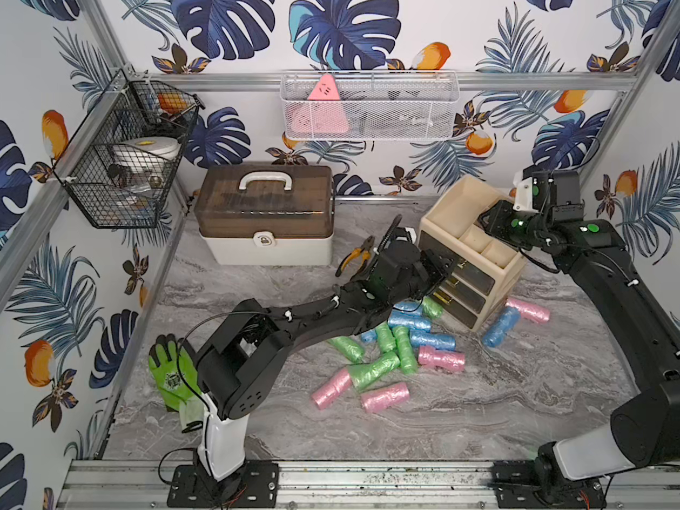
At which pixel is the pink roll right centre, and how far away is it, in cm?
(450, 362), 88.7 cm
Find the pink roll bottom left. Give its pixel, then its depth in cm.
(342, 378), 87.4 cm
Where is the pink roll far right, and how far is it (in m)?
(532, 312), 0.967 m
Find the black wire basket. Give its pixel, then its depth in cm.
(123, 163), 82.1 cm
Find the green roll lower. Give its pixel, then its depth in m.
(363, 375), 0.860 m
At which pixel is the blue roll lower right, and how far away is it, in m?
(418, 339), 0.918 m
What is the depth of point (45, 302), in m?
0.73
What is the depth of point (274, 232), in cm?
96.1
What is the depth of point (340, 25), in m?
0.87
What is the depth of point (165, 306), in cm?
101.4
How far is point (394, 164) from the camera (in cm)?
120.1
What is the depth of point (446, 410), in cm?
85.7
